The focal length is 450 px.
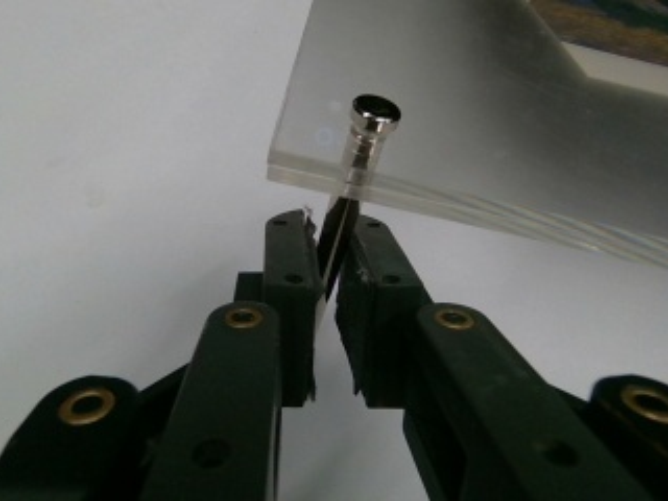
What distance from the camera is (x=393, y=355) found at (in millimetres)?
83

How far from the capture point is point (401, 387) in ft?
0.277

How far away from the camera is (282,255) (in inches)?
3.57

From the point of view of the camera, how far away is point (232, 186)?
0.482 feet

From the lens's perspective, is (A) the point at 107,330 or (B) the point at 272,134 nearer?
(A) the point at 107,330

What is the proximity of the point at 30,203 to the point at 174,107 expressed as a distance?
0.062 metres

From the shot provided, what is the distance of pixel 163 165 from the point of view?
145mm

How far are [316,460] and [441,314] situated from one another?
0.052m

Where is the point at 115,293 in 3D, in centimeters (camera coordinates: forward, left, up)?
(11.7, 5.9, -1.2)

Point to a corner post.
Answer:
(364, 140)

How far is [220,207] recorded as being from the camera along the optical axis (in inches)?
5.54

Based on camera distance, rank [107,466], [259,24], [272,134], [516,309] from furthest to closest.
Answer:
[259,24] → [272,134] → [516,309] → [107,466]

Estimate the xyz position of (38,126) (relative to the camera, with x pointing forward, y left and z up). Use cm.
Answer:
(14.2, 9.9, 4.2)

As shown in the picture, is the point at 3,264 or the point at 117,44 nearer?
the point at 3,264

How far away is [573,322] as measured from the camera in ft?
0.481

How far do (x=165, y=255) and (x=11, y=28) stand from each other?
0.126m

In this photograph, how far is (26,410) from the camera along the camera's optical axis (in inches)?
3.78

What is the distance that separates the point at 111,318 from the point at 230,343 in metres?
0.062
